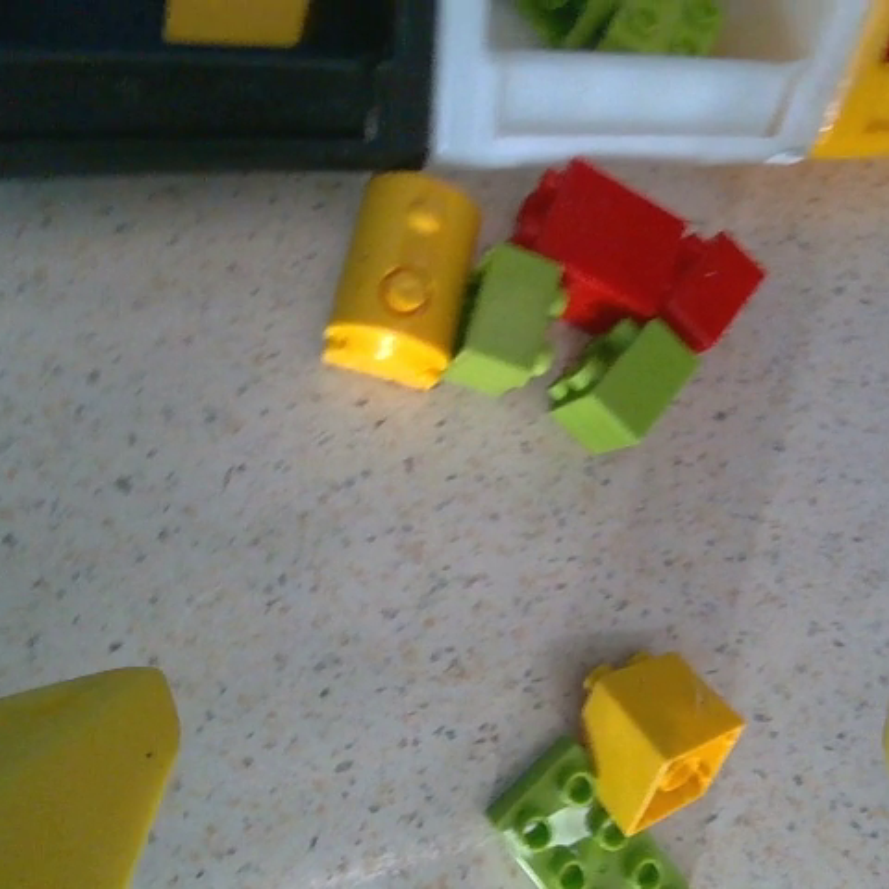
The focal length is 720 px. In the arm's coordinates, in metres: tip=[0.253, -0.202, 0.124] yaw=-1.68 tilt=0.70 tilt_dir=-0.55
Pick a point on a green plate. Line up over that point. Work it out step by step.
Green plate: at (567, 841)
Spot straight below the gripper: (391, 626)
Gap right in the picture ≈ 0.048 m
Gap up in the picture ≈ -0.058 m
Picture right, in the arm's axes = (cos(yaw), sin(yaw)) = (cos(-1.68), sin(-1.68)) = (-0.109, -0.994)
Picture up, in the arm's axes = (-sin(yaw), cos(yaw)) = (0.994, -0.109)
Move = gap right · picture right + gap up · picture up = 0.048 · (-0.109, -0.994) + (-0.058) · (0.994, -0.109) = (-0.063, -0.041) m
New position = tip + move = (0.253, -0.202) + (-0.063, -0.041) = (0.190, -0.243) m
Length of the move = √((-0.063)² + (-0.041)²) = 0.075 m
Lined up before moving (within 0.02 m)? 0.075 ≥ 0.02, so no
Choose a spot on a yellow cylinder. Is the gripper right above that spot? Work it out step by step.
Yellow cylinder: at (404, 278)
Spot straight below the gripper: (391, 626)
Gap right in the picture ≈ -0.006 m
Gap up in the picture ≈ 0.087 m
Picture right, in the arm's axes = (cos(yaw), sin(yaw)) = (cos(-1.68), sin(-1.68)) = (-0.109, -0.994)
Picture up, in the arm's axes = (-sin(yaw), cos(yaw)) = (0.994, -0.109)
Move = gap right · picture right + gap up · picture up = -0.006 · (-0.109, -0.994) + 0.087 · (0.994, -0.109) = (0.087, -0.004) m
New position = tip + move = (0.253, -0.202) + (0.087, -0.004) = (0.340, -0.206) m
Length of the move = √(0.087² + (-0.004)²) = 0.087 m
Lined up (within 0.02 m)? 0.087 ≥ 0.02, so no
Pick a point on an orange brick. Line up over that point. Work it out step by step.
Orange brick: at (660, 741)
Spot straight below the gripper: (391, 626)
Gap right in the picture ≈ 0.062 m
Gap up in the picture ≈ -0.027 m
Picture right, in the arm's axes = (cos(yaw), sin(yaw)) = (cos(-1.68), sin(-1.68)) = (-0.109, -0.994)
Picture up, in the arm's axes = (-sin(yaw), cos(yaw)) = (0.994, -0.109)
Move = gap right · picture right + gap up · picture up = 0.062 · (-0.109, -0.994) + (-0.027) · (0.994, -0.109) = (-0.034, -0.059) m
New position = tip + move = (0.253, -0.202) + (-0.034, -0.059) = (0.219, -0.261) m
Length of the move = √((-0.034)² + (-0.059)²) = 0.068 m
Lined up before moving (within 0.02 m)? 0.068 ≥ 0.02, so no
